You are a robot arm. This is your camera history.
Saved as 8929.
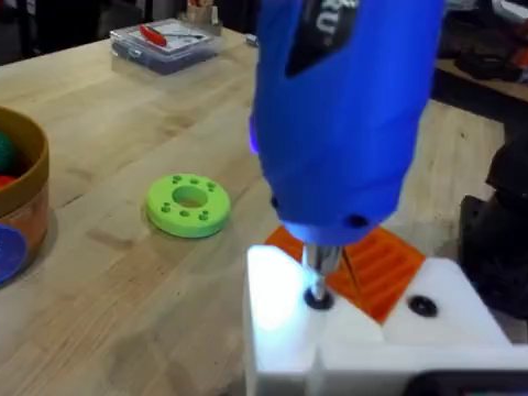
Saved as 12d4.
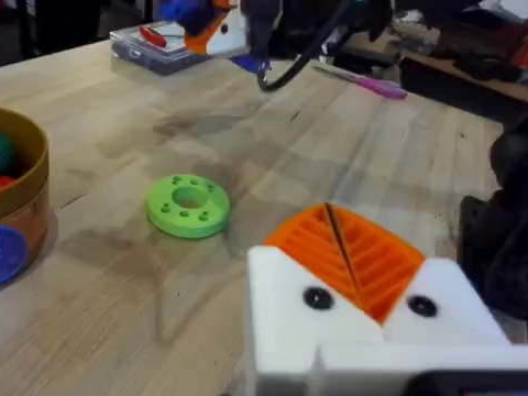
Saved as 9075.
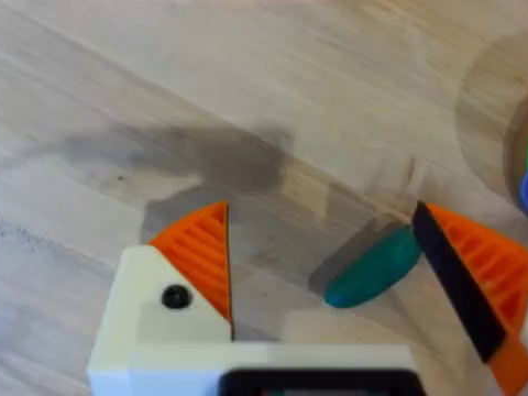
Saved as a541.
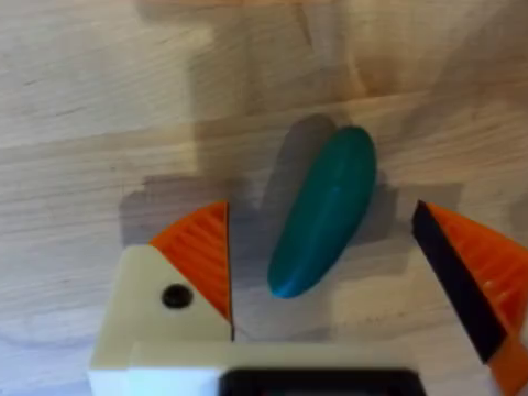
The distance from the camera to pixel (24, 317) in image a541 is 20 centimetres.
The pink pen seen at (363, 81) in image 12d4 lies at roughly 89 centimetres from the camera.
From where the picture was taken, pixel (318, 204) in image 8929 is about 10 centimetres away.
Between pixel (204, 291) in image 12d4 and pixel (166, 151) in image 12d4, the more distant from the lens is pixel (166, 151) in image 12d4.
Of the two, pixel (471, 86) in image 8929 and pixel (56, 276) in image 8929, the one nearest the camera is pixel (56, 276) in image 8929.
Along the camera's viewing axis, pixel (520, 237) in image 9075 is 37 centimetres out.
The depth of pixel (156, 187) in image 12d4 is 42 centimetres.
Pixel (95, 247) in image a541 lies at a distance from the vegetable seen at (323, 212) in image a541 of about 11 centimetres.
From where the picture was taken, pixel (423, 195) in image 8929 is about 57 centimetres away.
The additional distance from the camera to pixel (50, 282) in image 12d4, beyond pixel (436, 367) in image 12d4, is 23 centimetres.
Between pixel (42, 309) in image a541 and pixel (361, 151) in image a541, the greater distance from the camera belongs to pixel (42, 309) in image a541.
